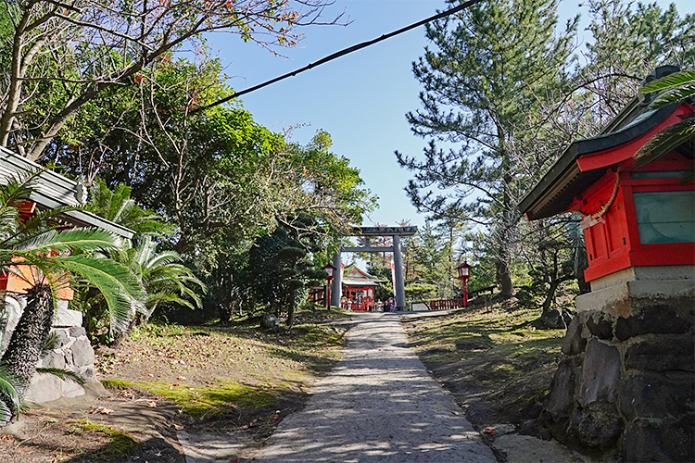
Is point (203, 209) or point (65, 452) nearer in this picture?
point (65, 452)

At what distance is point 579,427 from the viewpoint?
3.79 meters

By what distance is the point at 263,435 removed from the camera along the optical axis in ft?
16.8

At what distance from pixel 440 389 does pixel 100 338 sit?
659cm

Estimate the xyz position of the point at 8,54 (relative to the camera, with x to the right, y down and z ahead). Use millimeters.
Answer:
(-7695, -4032, 9672)

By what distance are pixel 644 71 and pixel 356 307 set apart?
2499 centimetres

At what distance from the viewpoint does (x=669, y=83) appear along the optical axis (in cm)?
336

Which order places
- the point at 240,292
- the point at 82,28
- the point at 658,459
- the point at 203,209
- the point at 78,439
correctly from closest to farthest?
the point at 658,459
the point at 78,439
the point at 82,28
the point at 203,209
the point at 240,292

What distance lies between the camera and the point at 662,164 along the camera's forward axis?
13.2 ft

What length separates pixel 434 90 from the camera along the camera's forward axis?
58.3 feet

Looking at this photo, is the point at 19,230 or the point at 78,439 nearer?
the point at 78,439

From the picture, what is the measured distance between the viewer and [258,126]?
13328 mm

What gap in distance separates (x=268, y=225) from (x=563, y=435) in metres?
10.5

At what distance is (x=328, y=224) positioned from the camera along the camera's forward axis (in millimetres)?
17234

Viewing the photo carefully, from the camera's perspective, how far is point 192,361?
8945mm

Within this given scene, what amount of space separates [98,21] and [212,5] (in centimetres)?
264

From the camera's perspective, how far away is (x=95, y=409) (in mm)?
4855

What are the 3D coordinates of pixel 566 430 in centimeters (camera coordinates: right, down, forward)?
(207, 188, 402)

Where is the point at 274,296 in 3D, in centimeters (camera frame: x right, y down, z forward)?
(-283, 254, 1658)

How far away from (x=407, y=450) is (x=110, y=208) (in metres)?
7.57

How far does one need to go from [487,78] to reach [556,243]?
9.06m

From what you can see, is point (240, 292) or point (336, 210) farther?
point (240, 292)

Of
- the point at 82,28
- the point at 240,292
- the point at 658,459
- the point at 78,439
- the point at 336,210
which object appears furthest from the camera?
the point at 240,292
